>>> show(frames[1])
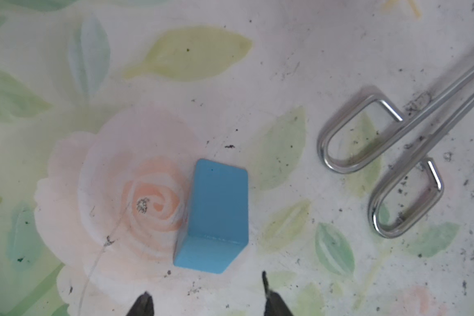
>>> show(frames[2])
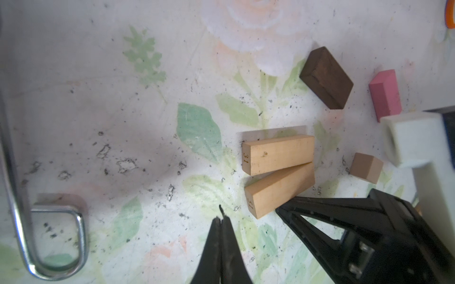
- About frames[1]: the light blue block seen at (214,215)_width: 1.1 inches
